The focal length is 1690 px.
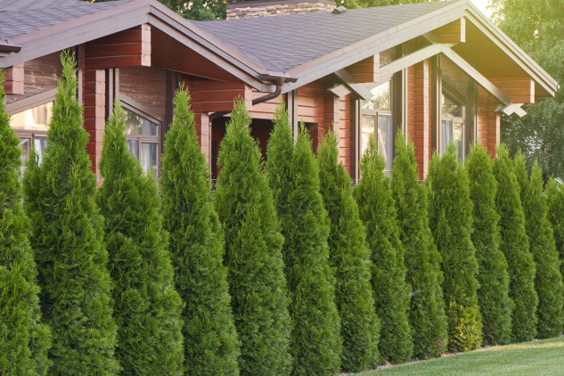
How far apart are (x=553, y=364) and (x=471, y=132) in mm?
17304

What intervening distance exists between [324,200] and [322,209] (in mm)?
1016

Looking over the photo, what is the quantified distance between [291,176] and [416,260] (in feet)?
8.75

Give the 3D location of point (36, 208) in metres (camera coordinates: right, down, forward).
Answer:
(-1.85, 0.16, 12.76)

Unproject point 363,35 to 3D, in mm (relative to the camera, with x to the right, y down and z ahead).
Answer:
(1278, -2382, 26417)

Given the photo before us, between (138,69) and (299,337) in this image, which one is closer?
(299,337)

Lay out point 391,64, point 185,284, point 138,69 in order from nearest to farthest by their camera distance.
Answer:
point 185,284
point 138,69
point 391,64

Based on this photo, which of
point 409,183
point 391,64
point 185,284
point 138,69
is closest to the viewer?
point 185,284

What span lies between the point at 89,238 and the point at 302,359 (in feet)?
13.6

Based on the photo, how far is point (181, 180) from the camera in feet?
48.7

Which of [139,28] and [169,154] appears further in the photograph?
[139,28]

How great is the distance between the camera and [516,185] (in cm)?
2203

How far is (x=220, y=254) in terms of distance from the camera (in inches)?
585

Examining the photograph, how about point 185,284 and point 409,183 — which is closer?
point 185,284

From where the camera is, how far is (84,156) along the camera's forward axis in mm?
12850

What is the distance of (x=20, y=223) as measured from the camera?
11.9 meters

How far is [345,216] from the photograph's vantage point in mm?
17391

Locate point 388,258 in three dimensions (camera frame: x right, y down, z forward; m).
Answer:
(1.13, 0.76, 18.10)

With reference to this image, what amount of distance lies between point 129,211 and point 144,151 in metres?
9.44

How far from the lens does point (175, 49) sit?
68.4 feet

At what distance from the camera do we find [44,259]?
1260cm

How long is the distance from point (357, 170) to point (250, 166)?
41.6 ft

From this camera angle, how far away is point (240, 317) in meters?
15.4
